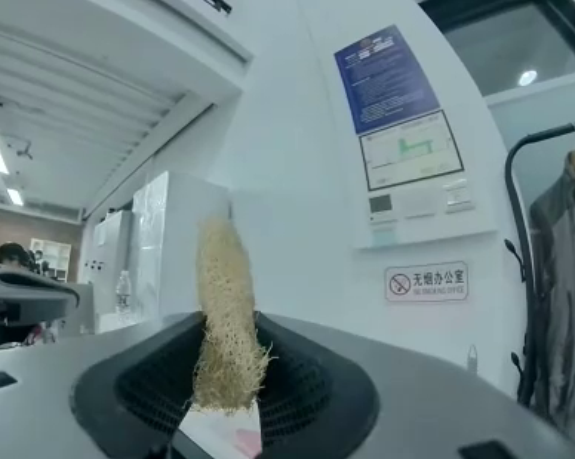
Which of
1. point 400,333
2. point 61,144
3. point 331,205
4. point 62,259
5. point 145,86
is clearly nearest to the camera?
point 400,333

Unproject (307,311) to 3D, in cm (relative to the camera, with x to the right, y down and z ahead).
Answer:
(7.9, 29.8, 82.1)

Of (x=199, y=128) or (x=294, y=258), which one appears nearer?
(x=294, y=258)

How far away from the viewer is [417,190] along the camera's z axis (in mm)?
651

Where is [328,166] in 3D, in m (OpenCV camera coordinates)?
(0.160, -0.235, 0.847)

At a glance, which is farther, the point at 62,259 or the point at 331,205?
the point at 62,259

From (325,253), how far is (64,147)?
260.6 centimetres

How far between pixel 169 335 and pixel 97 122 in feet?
7.191

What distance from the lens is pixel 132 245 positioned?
35.20 inches

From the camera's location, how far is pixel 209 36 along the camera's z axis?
37.83 inches

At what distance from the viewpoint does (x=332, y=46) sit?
33.28 inches

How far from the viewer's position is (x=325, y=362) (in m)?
0.073

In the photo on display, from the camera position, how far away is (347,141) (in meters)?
0.782

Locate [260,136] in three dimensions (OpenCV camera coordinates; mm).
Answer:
(-122, -457, 1042)

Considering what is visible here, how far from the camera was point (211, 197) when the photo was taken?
3.176 feet

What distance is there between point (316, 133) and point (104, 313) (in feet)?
4.561

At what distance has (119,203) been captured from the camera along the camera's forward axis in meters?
2.369

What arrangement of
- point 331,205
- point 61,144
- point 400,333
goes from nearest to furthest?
1. point 400,333
2. point 331,205
3. point 61,144

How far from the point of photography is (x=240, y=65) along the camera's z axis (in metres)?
1.180

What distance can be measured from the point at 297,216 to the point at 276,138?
0.390 m

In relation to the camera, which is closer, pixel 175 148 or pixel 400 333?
pixel 400 333

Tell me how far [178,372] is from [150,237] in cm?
87.8

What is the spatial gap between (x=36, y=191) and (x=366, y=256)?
4.344 m
